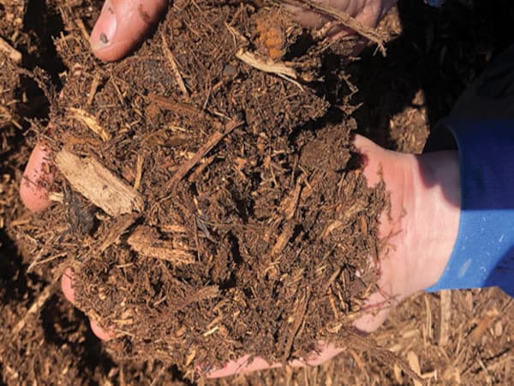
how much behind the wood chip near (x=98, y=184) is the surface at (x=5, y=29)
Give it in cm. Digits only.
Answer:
4.8
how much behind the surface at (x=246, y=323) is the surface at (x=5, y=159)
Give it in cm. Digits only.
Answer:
5.8
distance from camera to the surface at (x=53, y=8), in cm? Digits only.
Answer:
37.2
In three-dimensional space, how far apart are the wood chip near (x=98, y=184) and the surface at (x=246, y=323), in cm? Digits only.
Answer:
9.7
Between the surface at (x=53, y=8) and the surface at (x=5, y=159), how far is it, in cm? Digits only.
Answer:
9.0
